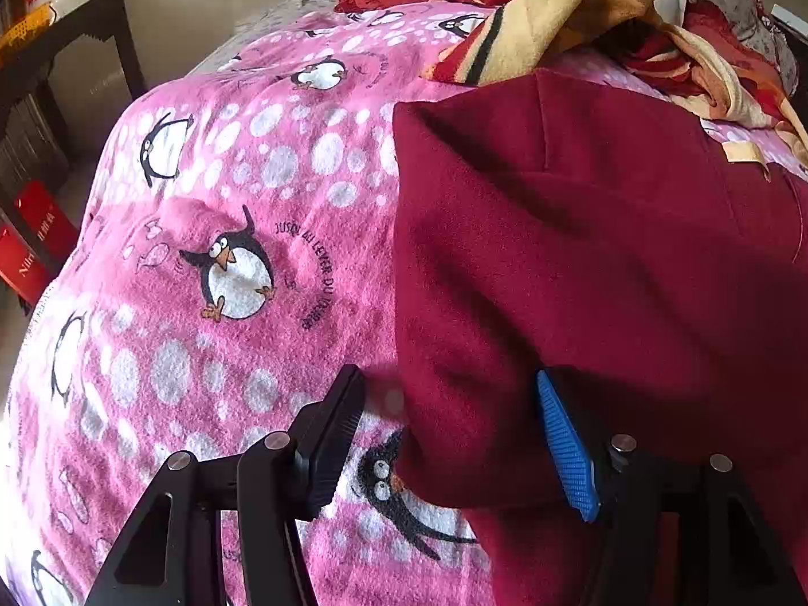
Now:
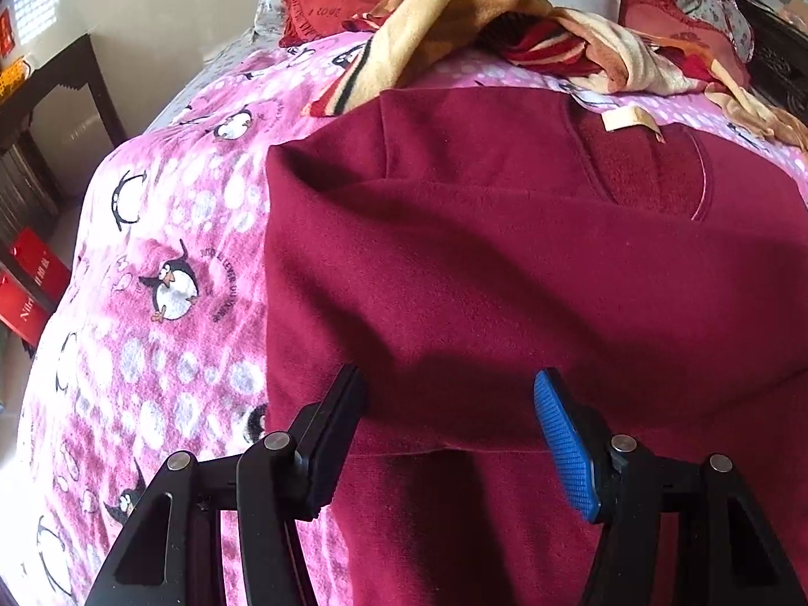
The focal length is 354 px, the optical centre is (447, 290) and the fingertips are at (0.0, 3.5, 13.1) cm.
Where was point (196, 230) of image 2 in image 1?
[269, 196]
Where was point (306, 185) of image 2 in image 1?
[460, 159]
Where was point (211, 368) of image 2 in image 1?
[300, 395]
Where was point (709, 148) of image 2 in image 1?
[801, 193]
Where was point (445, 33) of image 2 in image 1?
[578, 23]
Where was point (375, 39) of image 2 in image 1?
[507, 10]
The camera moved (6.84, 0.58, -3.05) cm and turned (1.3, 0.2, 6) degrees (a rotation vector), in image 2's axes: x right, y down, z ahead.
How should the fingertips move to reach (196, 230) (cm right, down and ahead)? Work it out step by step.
Match in image 1: (269, 196)
Lens distortion: too large to triangulate
Depth ≈ 17.6 cm
Right of the camera ≈ -15.5 cm
Down from the camera ≈ -3.7 cm
From the fingertips = (right, down, depth) - fingertips = (-15.5, -3.7, 17.6) - (0.0, 3.5, 13.1) = (-15.5, -7.2, 4.5) cm
If I closed now, would that point be between the fingertips? no
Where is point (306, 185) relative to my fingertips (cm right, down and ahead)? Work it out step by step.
Match in image 1: (460, 159)
Lens distortion: too large to triangulate
Depth ≈ 15.5 cm
Right of the camera ≈ -6.8 cm
Down from the camera ≈ -5.1 cm
From the fingertips = (right, down, depth) - fingertips = (-6.8, -5.1, 15.5) - (0.0, 3.5, 13.1) = (-6.8, -8.6, 2.4) cm
If I closed now, would that point be between the fingertips? no
